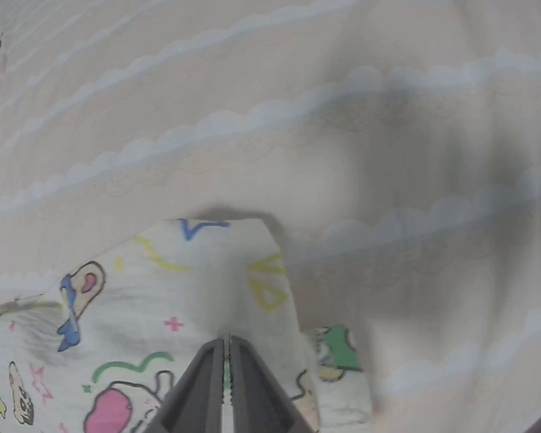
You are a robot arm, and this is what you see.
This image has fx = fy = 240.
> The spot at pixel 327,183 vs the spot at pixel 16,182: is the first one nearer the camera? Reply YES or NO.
YES
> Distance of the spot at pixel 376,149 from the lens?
about 5 in
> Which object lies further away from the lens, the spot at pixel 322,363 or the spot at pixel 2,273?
the spot at pixel 2,273
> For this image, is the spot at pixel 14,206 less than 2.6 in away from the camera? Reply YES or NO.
NO
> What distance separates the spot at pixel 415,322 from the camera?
about 4 in
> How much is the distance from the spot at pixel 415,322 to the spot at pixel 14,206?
about 13 in
